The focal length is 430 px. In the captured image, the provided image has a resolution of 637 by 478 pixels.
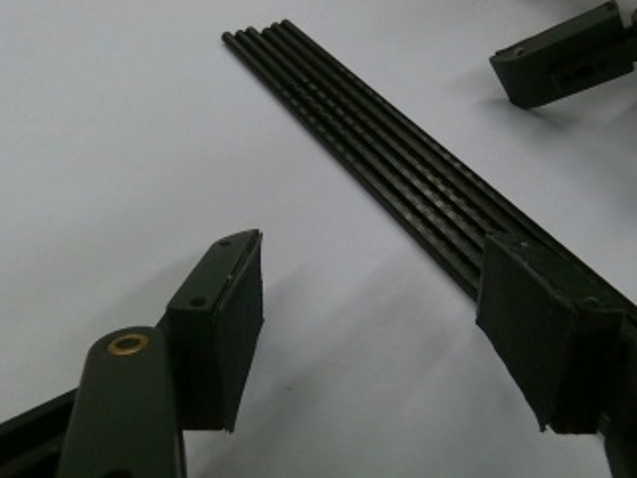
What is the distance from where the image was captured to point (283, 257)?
123mm

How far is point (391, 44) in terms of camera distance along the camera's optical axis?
175mm

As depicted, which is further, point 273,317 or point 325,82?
point 325,82

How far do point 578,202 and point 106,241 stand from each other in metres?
0.148

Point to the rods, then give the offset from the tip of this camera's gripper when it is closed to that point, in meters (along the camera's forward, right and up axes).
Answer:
[391,158], offset (0.026, 0.010, 0.034)

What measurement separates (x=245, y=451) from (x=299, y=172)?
81 millimetres

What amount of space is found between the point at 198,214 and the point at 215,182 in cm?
1.2

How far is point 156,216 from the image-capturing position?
12.7cm

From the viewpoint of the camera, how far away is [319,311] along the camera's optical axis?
116 millimetres

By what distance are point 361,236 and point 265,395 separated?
5.2 cm

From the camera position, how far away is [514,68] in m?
0.146

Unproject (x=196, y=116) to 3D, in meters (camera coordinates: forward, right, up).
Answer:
(0.147, -0.041, 0.041)

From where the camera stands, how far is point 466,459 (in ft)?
0.329

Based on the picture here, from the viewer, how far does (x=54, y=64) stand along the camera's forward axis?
0.506 ft

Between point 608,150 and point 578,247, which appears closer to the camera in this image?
point 578,247

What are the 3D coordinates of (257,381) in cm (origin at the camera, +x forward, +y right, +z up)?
(10.6, -1.5, -3.5)

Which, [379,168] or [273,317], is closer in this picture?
[273,317]

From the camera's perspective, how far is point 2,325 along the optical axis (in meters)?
0.108
